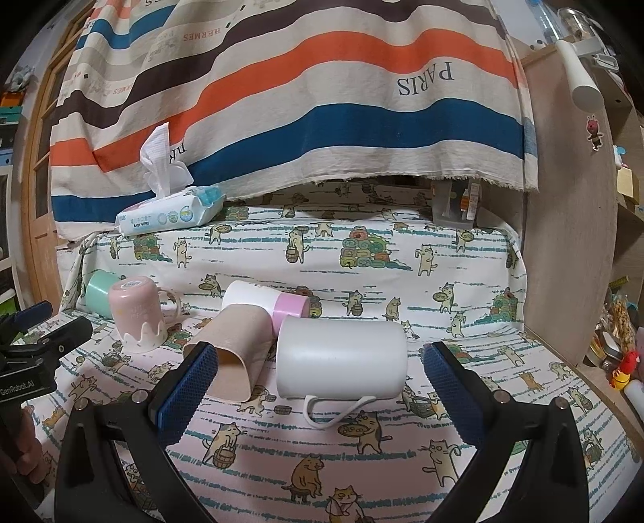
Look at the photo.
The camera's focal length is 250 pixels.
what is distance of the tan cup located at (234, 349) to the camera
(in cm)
20.1 centimetres.

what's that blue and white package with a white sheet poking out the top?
a pack of wipes

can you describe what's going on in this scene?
a few cups and mugs in white, pink, tan and green are sitting on a printed cloth, with most of them tipped on their sides. behind them a striped cloth is draped down with a pack of wipes in front of it, and there are cluttered shelves off to the sides. black gripper jaws with blue pads reach in from the bottom.

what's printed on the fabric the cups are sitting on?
it has little cartoon cats, some green bushes and teal squiggly lines on a white background.

